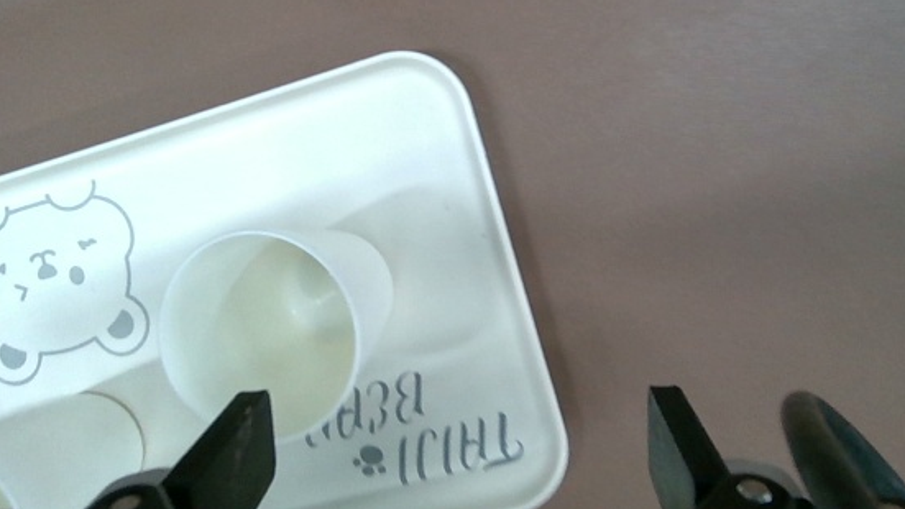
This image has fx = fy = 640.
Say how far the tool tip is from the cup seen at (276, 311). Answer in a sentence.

It measures 16.3 cm.

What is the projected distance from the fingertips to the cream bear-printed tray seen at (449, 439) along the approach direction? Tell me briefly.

Around 13.1 cm forward.

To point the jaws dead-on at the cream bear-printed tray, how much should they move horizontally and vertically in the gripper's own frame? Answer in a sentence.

Shift 1.3 cm left and 8.6 cm down.

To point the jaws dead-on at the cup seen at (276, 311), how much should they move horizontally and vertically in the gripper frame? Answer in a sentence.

You'd move 9.3 cm left and 2.3 cm down.

